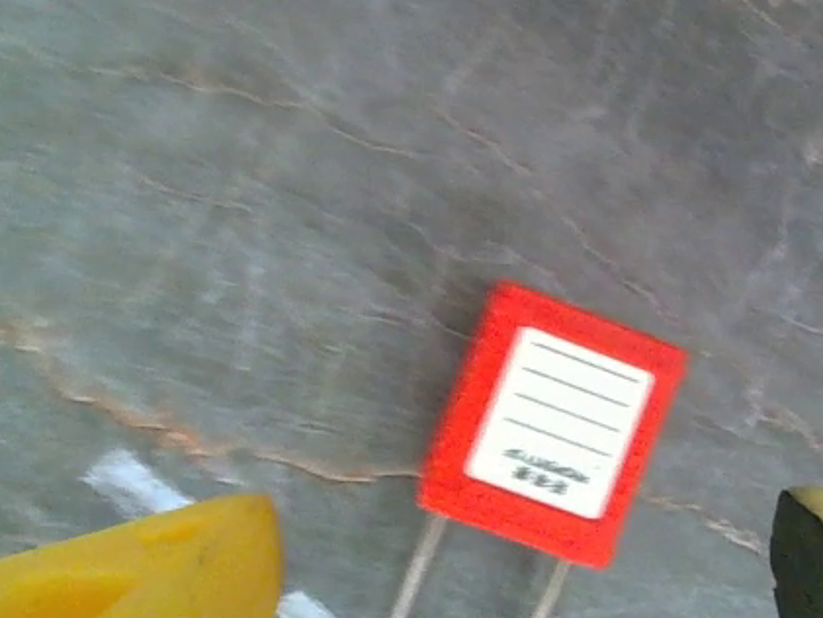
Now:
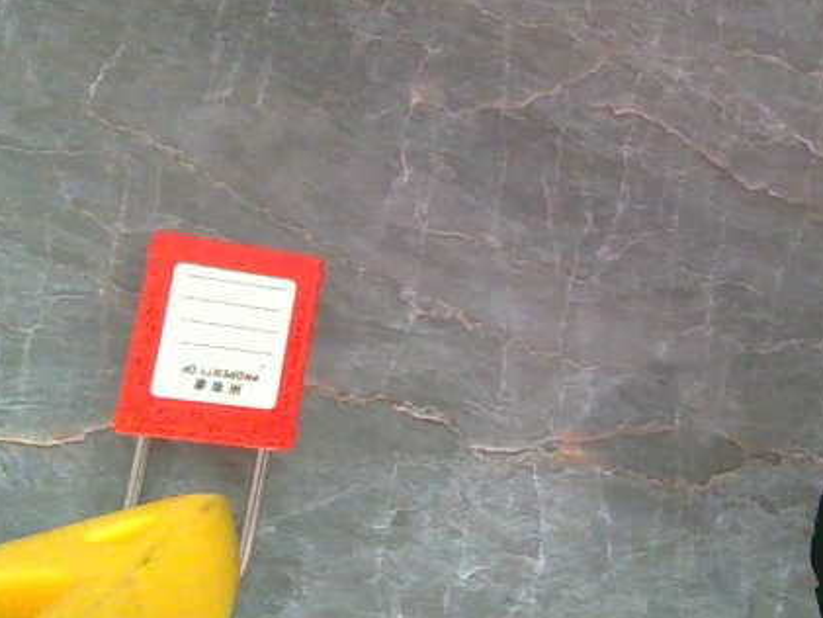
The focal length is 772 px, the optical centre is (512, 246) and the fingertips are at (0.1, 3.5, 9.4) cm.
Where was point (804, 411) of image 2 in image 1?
out of view
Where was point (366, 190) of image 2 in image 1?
[732, 260]
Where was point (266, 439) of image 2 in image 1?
[582, 552]
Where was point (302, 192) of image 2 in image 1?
[658, 249]
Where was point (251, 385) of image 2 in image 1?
[579, 487]
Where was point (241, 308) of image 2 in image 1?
[585, 394]
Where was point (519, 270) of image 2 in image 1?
out of view
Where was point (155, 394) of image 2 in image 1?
[471, 472]
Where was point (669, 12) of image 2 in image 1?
out of view
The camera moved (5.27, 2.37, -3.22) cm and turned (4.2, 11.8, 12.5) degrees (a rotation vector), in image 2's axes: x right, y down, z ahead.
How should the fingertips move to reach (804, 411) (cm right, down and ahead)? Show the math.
Same point in image 1: out of view, so can't triangulate
Depth by eye ≈ 23.8 cm
Right of the camera = (x − centre x) × depth ÷ focal length = (804 − 512) × 23.8 ÷ 772 = 9.0 cm
Down from the camera = (y − centre y) × depth ÷ focal length = (411 − 246) × 23.8 ÷ 772 = 5.1 cm
From the fingertips = (right, down, depth) − fingertips = (9.0, 5.1, 23.8) − (0.1, 3.5, 9.4) = (8.9, 1.6, 14.4) cm
Would the fingertips close on that exact spot? no
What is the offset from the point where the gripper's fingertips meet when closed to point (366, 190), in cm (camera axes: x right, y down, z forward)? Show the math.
Same point in image 1: (732, 260)
Lens distortion: small
Without the rotation = (732, 260) rotated by (-4.2, -11.8, -12.5) degrees = (573, 286)
Disparity in x = 573 − 366 = 207 px
Pixels from centre = 573 − 512 = 61 px
Depth = (focal length × move right − pixels from centre × move ahead) ÷ disparity = (772 × 5.27 − 61 × (-3.22)) ÷ 207 = (4068.44 − (-196.42)) ÷ 207 = 4264.86 ÷ 207 = 20.6 cm
Right of the camera = (x − centre x) × depth ÷ focal length = (366 − 512) × 20.6 ÷ 772 = -3.9 cm
Down from the camera = (y − centre y) × depth ÷ focal length = (190 − 246) × 20.6 ÷ 772 = -1.5 cm
From the fingertips = (right, down, depth) − fingertips = (-3.9, -1.5, 20.6) − (0.1, 3.5, 9.4) = (-4.0, -5.0, 11.2) cm
Would the fingertips close on that exact spot? no
